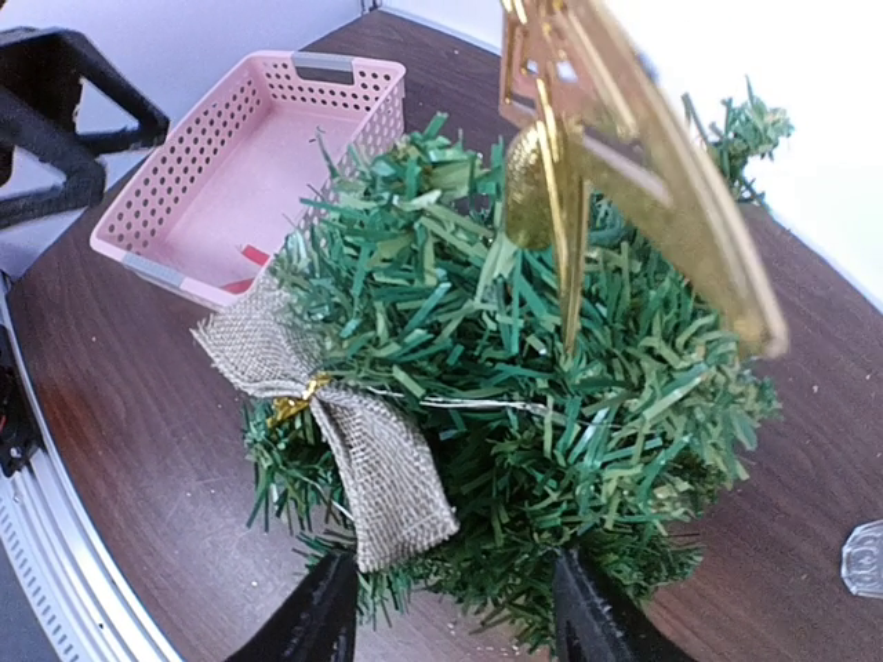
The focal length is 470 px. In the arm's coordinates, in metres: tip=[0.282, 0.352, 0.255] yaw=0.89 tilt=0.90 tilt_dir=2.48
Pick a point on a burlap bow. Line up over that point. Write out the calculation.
Burlap bow: pixel (403, 516)
Spot straight below the gripper: (458, 575)
Error right in the picture: about -0.012 m
Error up in the picture: about 0.015 m
Picture right, in the arm's axes = (cos(yaw), sin(yaw)) = (cos(0.89), sin(0.89)) = (0.629, 0.777)
Picture up, in the arm's axes = (-sin(yaw), cos(yaw)) = (-0.777, 0.629)
Move = error right * picture right + error up * picture up = -0.012 * (0.629, 0.777) + 0.015 * (-0.777, 0.629) = (-0.019, 0.000) m
Target = tip + move = (0.282, 0.352) + (-0.019, 0.000) = (0.263, 0.352) m
Distance to move = sqrt((-0.019)^2 + 0.000^2) = 0.019 m
Lined up to begin with (within 0.02 m)? 0.019 < 0.02, so yes
